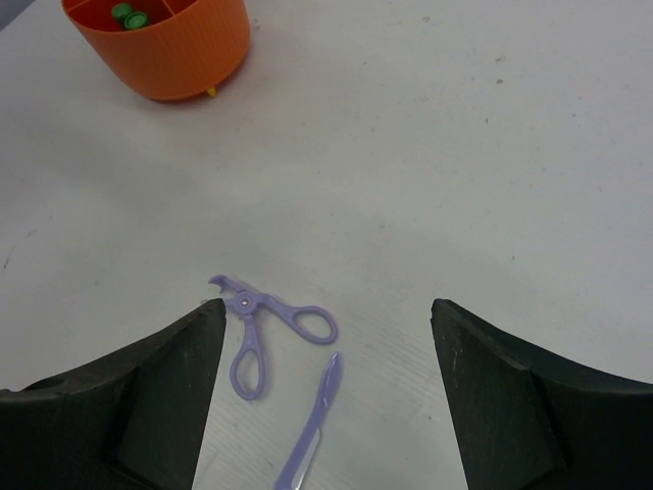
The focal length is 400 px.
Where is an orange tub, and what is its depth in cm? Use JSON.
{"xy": [194, 43], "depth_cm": 34.1}
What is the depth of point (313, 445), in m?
0.267
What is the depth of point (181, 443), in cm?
10.6
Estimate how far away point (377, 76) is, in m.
0.388
